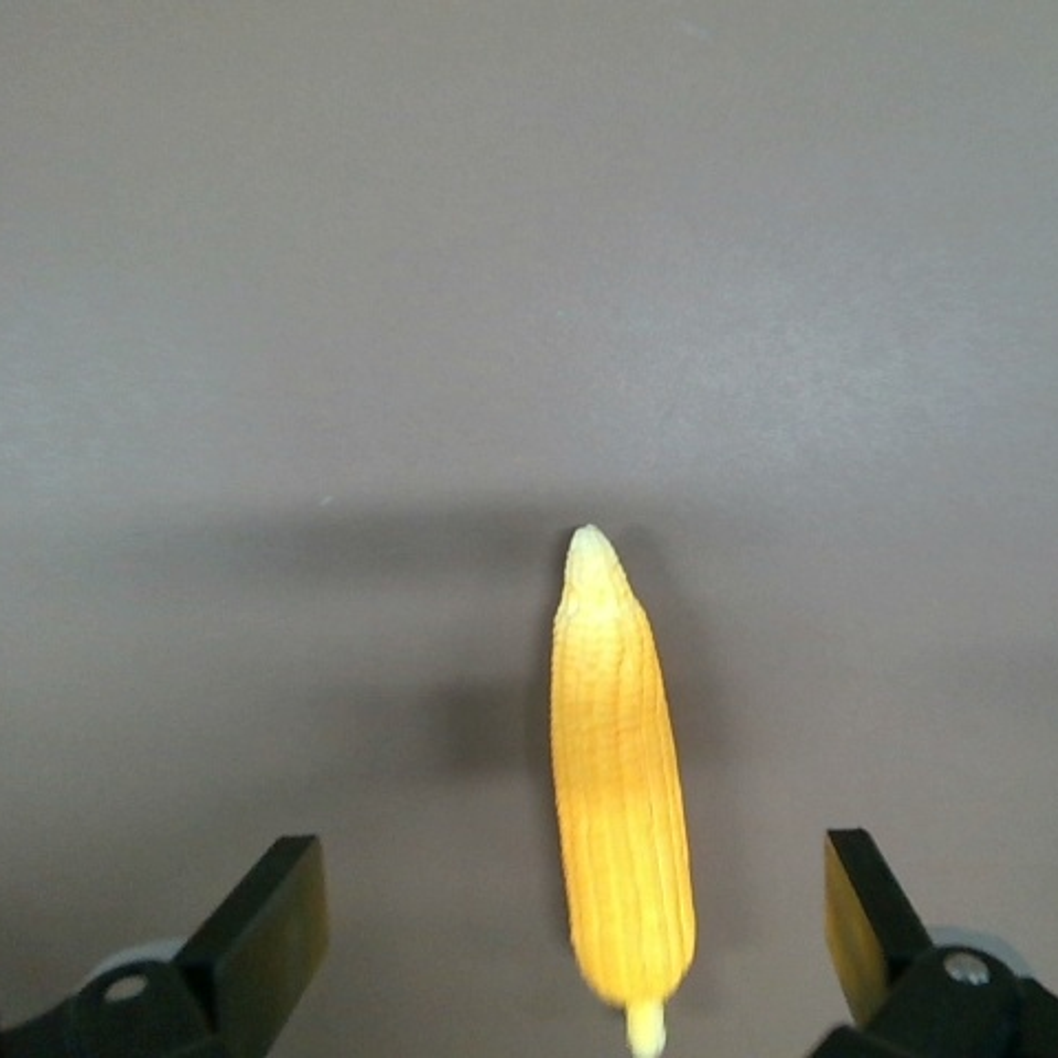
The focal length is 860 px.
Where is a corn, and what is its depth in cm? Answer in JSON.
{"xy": [611, 728], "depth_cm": 29.5}
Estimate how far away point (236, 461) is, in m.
0.337
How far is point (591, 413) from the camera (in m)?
0.332
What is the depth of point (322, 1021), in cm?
36.1
